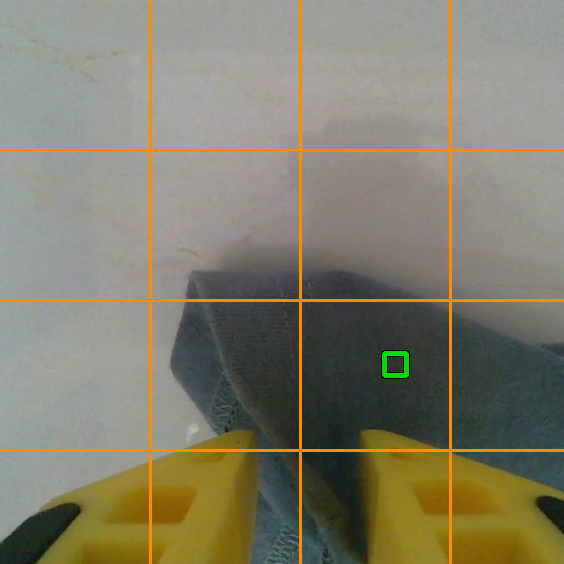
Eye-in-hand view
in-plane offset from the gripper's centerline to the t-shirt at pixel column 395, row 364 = Right 2 centimetres, up 2 centimetres.
